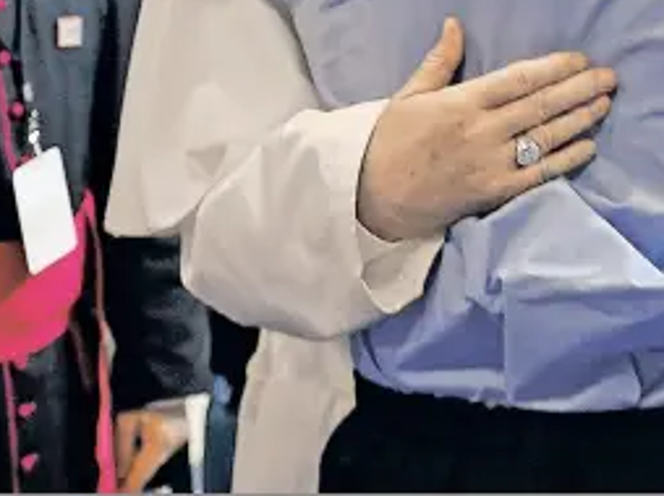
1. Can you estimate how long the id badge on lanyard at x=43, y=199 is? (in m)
0.15
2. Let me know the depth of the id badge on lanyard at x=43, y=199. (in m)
2.37
